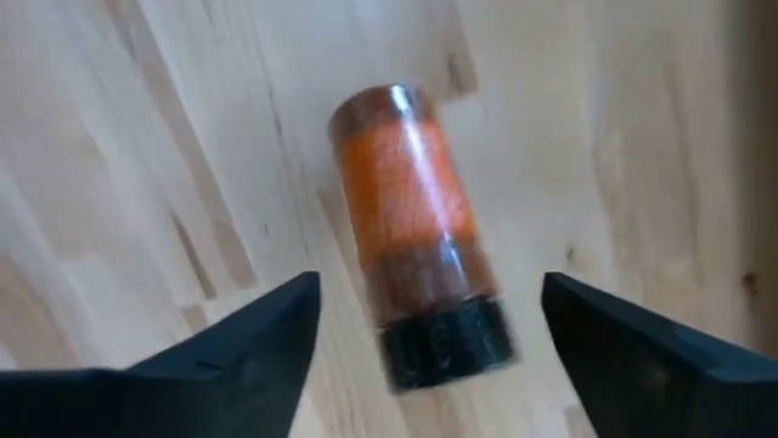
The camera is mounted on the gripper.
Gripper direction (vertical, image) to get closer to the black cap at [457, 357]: down.
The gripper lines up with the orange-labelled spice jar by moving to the left.
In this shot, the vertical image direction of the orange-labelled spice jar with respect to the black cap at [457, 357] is up.
